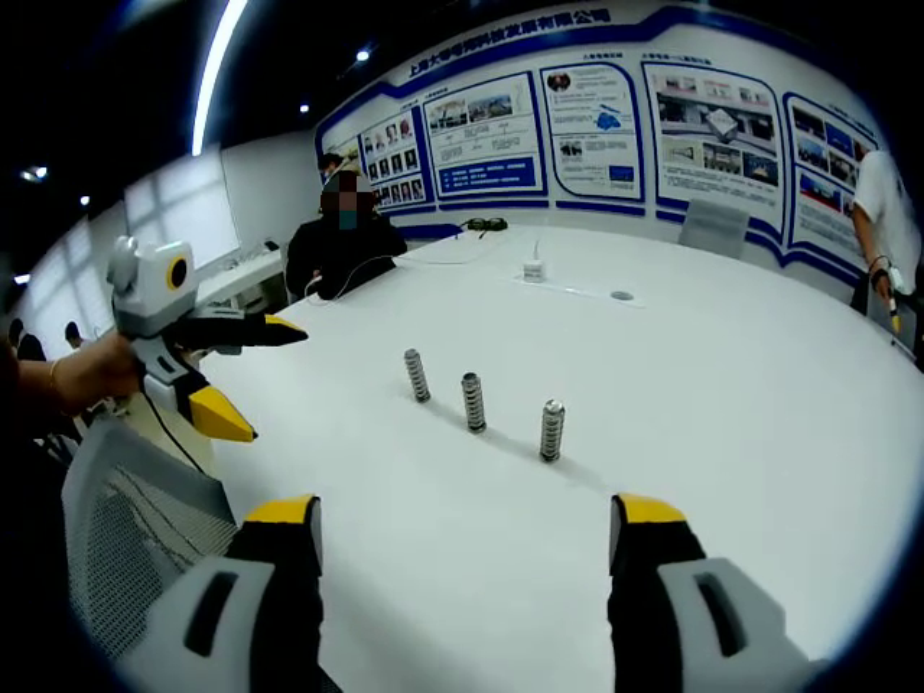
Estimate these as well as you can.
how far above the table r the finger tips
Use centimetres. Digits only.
8.3
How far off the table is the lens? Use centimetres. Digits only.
20.2
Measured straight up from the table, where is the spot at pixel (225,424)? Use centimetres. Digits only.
11.6
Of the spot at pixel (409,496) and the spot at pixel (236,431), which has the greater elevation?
spot at pixel (236,431)
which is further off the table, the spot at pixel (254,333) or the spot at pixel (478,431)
spot at pixel (254,333)
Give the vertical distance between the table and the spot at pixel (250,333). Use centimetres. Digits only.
12.2
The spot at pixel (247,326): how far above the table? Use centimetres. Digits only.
13.0
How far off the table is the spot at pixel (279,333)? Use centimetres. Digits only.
11.0
